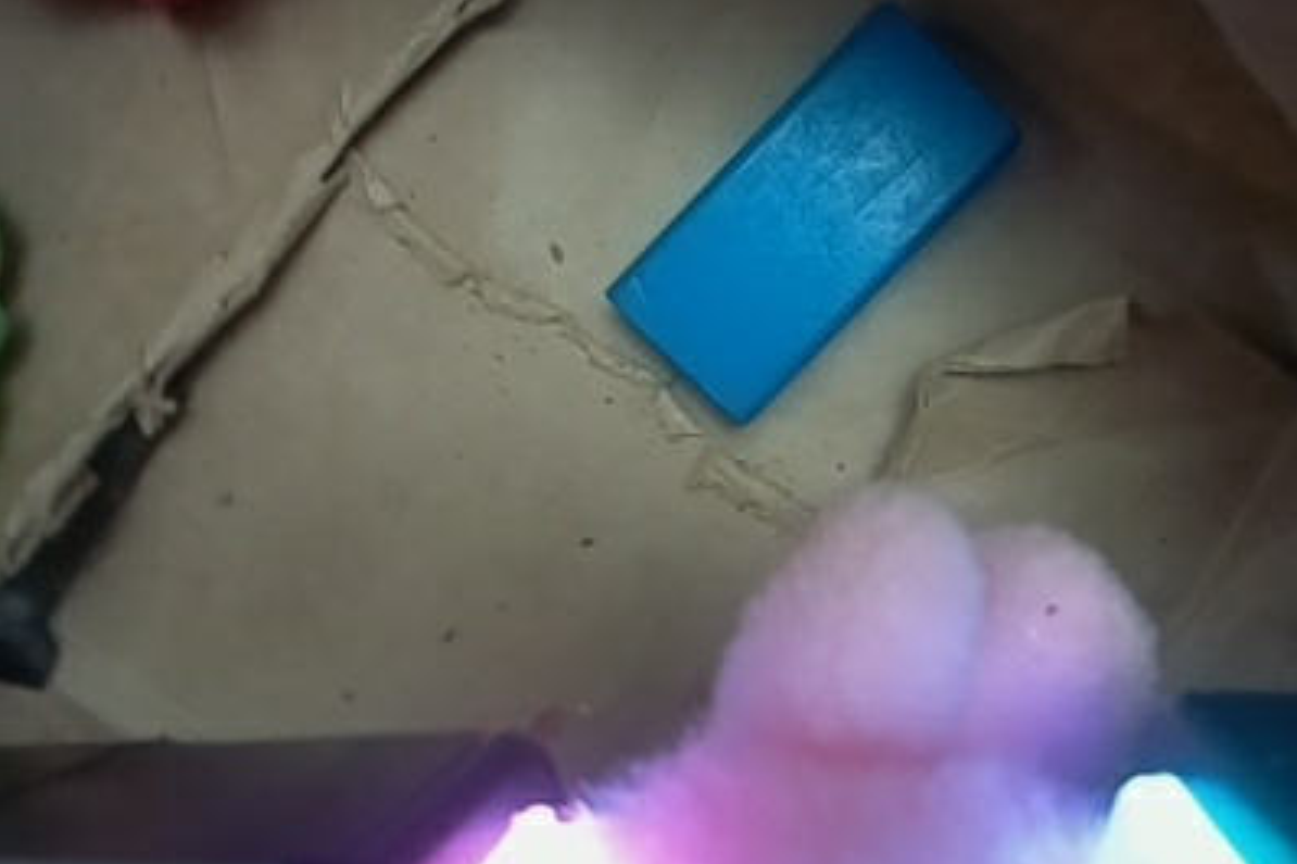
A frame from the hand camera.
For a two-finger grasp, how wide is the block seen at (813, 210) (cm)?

3 cm

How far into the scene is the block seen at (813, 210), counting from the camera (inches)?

7 in

